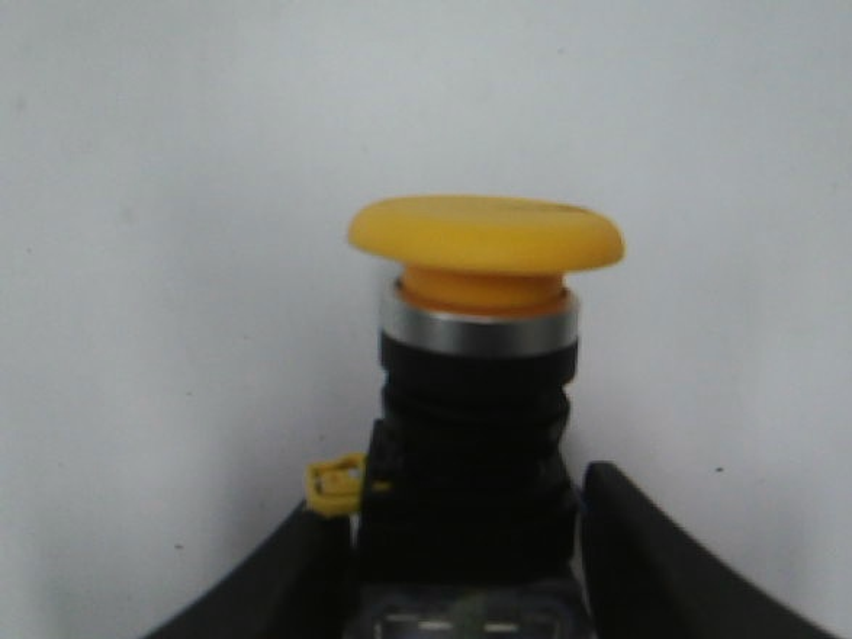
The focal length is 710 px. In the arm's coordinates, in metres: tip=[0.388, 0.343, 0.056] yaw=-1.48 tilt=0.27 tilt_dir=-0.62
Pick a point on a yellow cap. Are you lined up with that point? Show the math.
Yellow cap: pixel (485, 254)
Spot straight below the gripper: (478, 528)
Offset right in the image ~ -0.002 m
Offset up in the image ~ 0.044 m
Image right, in the arm's axes = (cos(yaw), sin(yaw)) = (cos(-1.48), sin(-1.48)) = (0.091, -0.996)
Image up, in the arm's axes = (-sin(yaw), cos(yaw)) = (0.996, 0.091)
Move = offset right * image right + offset up * image up = -0.002 * (0.091, -0.996) + 0.044 * (0.996, 0.091) = (0.044, 0.006) m
Target = tip + move = (0.388, 0.343) + (0.044, 0.006) = (0.432, 0.349) m
Distance to move = sqrt(0.044**2 + 0.006**2) = 0.044 m
Lined up (within 0.02 m)? 0.044 >= 0.02, so no
